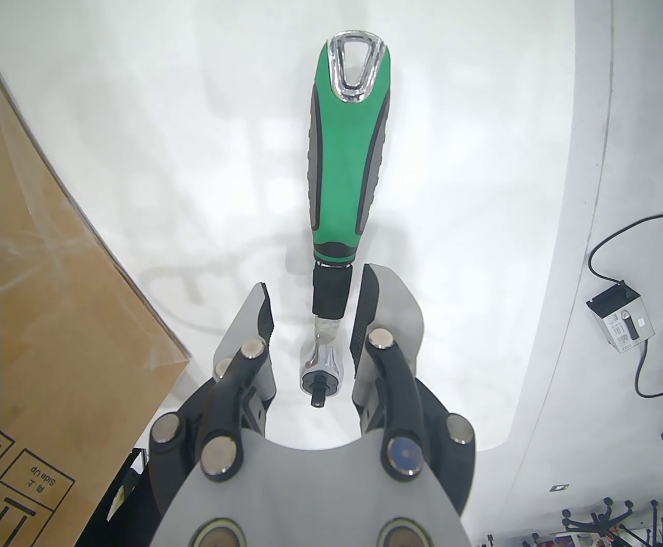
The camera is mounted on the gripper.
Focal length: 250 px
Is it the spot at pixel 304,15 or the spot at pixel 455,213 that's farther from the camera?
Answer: the spot at pixel 455,213
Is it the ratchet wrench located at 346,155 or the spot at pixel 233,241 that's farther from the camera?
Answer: the spot at pixel 233,241
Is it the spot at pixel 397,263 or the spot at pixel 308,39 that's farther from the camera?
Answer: the spot at pixel 397,263
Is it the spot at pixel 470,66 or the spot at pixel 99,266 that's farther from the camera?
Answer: the spot at pixel 99,266
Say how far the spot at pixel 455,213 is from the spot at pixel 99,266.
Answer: 20.9 centimeters
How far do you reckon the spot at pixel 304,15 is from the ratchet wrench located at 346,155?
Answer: 5.9 centimeters
